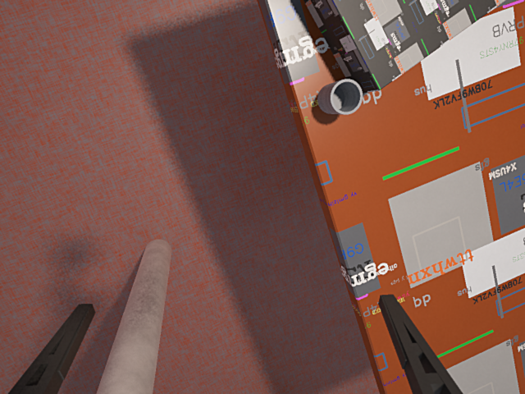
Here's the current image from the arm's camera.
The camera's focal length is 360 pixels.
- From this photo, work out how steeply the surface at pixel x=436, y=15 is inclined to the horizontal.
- 0°
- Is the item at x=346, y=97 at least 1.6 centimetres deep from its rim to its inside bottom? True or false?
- true
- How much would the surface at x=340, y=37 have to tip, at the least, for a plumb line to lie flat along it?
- 0°
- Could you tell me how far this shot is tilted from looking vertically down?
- 17°
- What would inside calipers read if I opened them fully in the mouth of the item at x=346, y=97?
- 2.6 centimetres
